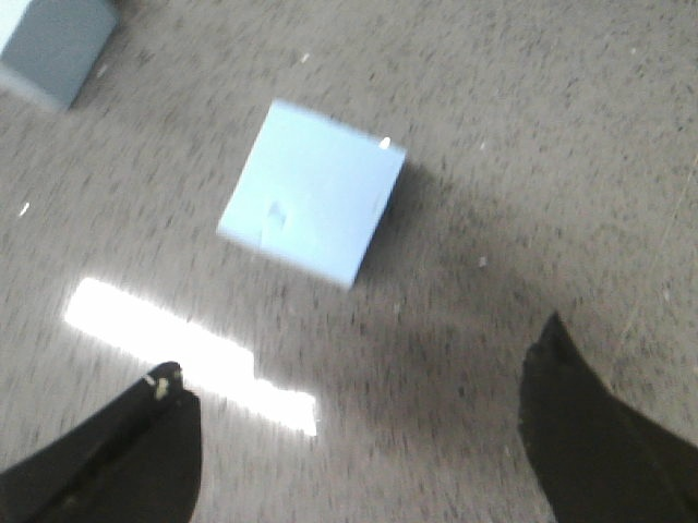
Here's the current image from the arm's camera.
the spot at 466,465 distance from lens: 27 cm
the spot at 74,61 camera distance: 27 cm
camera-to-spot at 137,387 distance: 10 cm
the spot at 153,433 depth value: 9 cm
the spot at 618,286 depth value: 28 cm
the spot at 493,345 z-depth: 27 cm
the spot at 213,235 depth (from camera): 27 cm
